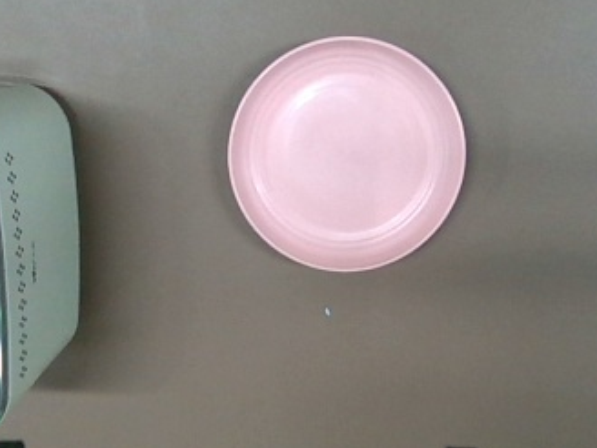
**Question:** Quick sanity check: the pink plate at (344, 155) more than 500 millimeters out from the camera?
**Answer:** yes

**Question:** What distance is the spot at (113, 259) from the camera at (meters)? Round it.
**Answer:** 0.64 meters

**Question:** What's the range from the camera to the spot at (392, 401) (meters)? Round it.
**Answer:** 0.67 meters

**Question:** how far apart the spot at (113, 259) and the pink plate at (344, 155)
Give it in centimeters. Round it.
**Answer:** 23 centimeters

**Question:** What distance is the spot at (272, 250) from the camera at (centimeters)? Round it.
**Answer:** 64 centimeters

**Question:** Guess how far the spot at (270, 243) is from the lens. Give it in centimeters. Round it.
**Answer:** 61 centimeters

